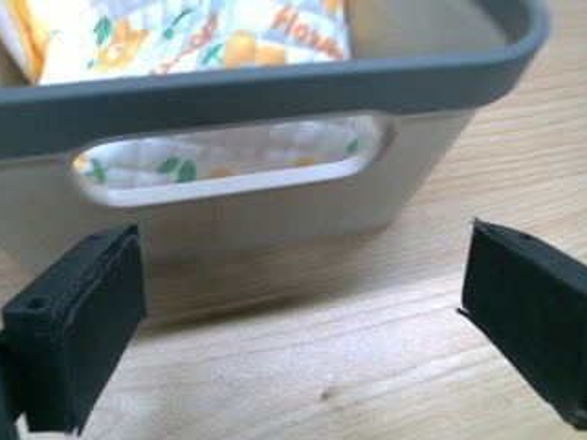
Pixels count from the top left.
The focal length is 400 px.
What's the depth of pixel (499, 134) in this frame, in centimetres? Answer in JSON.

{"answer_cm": 23.1}

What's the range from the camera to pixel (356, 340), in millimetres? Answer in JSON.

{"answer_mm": 150}

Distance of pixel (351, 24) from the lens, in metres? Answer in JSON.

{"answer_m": 0.224}

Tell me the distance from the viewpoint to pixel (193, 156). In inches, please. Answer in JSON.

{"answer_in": 5.2}

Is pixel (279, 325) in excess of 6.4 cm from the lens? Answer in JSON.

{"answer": true}

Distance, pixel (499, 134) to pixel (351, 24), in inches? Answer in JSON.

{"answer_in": 4.1}

